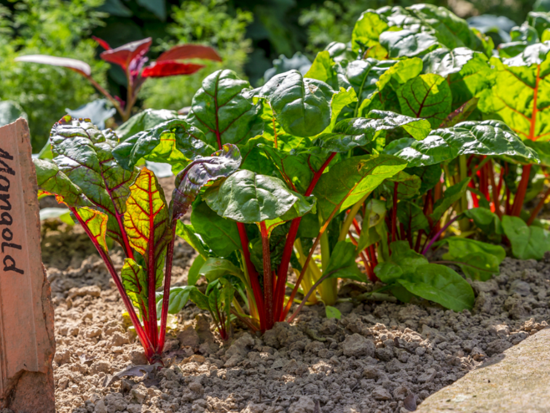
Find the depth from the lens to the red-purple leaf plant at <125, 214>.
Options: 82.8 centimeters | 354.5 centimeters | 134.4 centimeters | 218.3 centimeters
82.8 centimeters
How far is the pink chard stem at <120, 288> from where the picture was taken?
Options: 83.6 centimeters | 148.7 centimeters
83.6 centimeters
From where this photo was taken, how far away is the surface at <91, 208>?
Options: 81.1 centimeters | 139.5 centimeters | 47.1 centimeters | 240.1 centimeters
81.1 centimeters
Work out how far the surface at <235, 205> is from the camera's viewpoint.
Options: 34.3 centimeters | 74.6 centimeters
74.6 centimeters
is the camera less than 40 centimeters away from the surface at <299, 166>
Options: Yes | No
No
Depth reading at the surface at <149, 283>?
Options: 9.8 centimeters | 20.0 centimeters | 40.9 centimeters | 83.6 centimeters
83.6 centimeters
